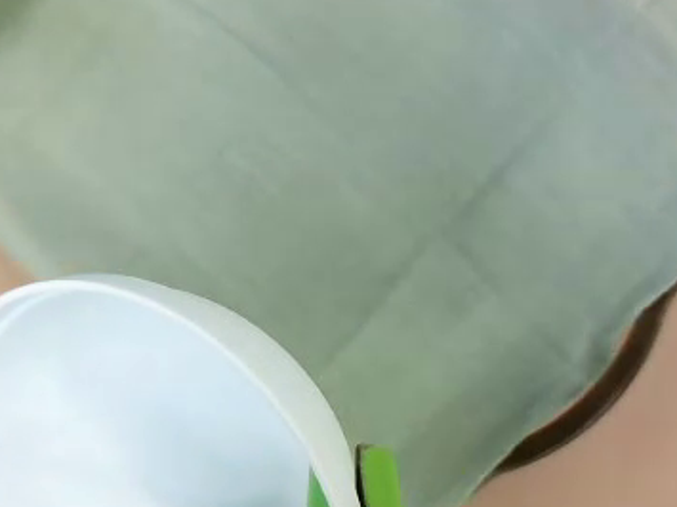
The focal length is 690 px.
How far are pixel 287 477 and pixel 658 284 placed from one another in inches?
8.29

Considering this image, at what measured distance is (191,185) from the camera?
0.35 m

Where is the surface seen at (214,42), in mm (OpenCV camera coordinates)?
(-65, -112, 351)

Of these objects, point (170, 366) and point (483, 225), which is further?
point (483, 225)

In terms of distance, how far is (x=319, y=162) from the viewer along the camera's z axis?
33.9 cm

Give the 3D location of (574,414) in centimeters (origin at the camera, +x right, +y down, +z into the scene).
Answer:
(10.5, 7.0, 28.9)

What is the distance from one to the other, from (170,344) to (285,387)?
39 mm

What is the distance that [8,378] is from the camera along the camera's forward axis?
0.16m

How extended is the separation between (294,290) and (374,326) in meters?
0.04

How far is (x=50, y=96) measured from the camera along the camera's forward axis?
0.38 m

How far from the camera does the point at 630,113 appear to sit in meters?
0.31

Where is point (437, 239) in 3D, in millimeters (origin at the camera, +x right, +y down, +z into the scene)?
(47, -7, 328)

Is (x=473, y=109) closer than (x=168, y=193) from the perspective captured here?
Yes

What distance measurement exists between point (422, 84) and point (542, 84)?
2.30 inches

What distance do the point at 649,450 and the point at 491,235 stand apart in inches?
5.34

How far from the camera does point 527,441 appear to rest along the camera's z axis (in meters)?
0.30

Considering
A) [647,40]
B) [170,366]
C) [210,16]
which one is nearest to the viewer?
[170,366]

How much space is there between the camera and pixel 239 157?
1.142 feet

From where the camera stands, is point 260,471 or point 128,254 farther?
point 128,254

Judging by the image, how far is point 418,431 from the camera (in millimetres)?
335

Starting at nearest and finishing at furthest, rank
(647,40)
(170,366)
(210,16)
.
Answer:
(170,366) → (647,40) → (210,16)

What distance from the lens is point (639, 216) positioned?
30.9 cm

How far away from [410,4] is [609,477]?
0.844 ft
